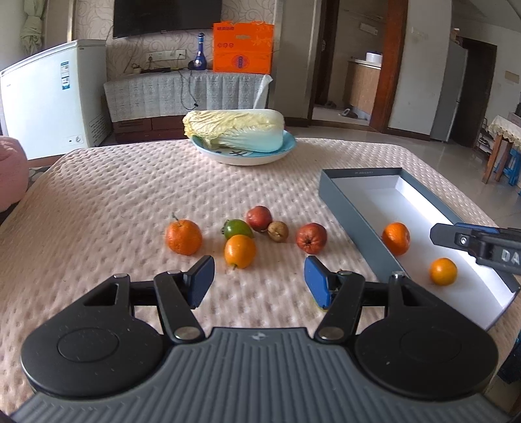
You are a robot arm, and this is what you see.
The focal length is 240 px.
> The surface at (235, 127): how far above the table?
0.057 metres
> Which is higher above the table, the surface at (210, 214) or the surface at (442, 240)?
The surface at (442, 240)
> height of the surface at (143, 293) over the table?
0.112 metres
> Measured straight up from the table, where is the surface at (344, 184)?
0.018 metres
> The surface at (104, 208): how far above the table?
0.000 metres
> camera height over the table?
0.195 metres
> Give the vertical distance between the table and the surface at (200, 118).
0.065 metres
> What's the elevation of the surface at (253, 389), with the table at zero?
0.137 metres
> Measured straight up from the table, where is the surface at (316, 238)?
0.024 metres
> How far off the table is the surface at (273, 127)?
0.062 metres
